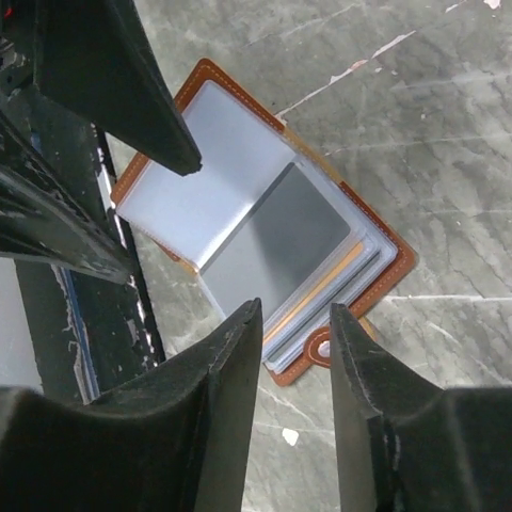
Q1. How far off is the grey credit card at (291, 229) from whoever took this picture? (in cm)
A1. About 23.8 centimetres.

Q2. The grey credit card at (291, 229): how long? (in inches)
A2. About 3.3 inches.

